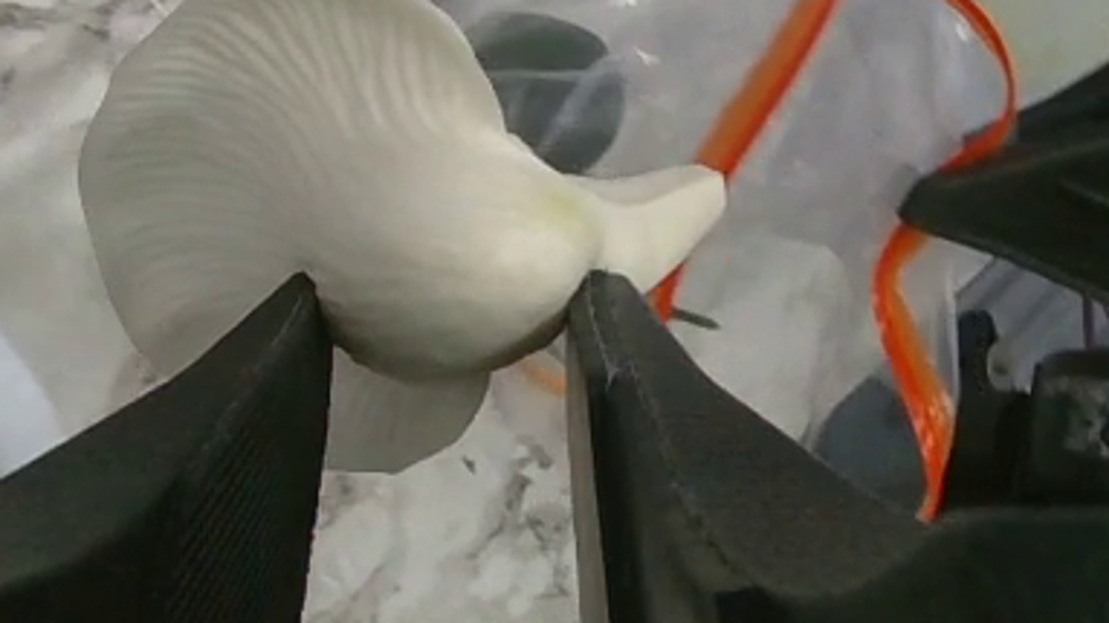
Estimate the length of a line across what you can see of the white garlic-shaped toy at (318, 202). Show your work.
True size ≈ 6.0 cm
Edge pixels: (110, 78), (548, 339)
Size in pixels = √((548 − 110)² + (339 − 78)²) = 510 px
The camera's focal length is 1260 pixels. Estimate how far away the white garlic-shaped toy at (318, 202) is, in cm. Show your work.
Depth = focal length × true size / size in pixels = 1260 × 6.0 / 510 = 14.8 cm
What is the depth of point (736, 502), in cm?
7.9
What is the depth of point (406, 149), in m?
0.139
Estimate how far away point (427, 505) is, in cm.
46.7
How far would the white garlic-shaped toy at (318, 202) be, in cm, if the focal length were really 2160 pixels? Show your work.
Depth = focal length × true size / size in pixels = 2160 × 6.0 / 510 = 25.4 cm
